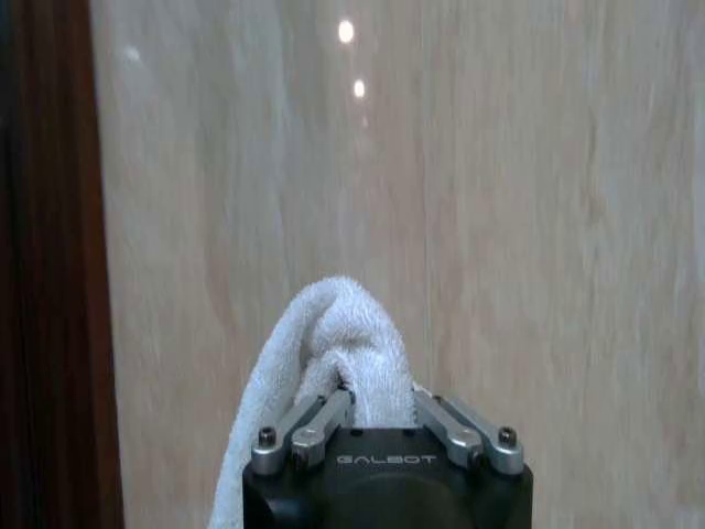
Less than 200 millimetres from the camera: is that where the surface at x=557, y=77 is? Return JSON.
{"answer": false}
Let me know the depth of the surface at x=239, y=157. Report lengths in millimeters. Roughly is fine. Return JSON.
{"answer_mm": 283}
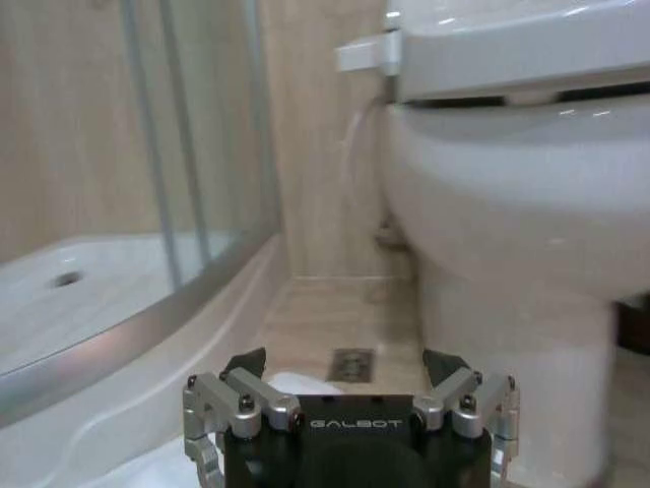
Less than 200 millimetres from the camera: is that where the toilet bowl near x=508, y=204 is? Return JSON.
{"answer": false}
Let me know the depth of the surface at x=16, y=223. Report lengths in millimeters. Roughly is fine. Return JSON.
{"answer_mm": 1134}
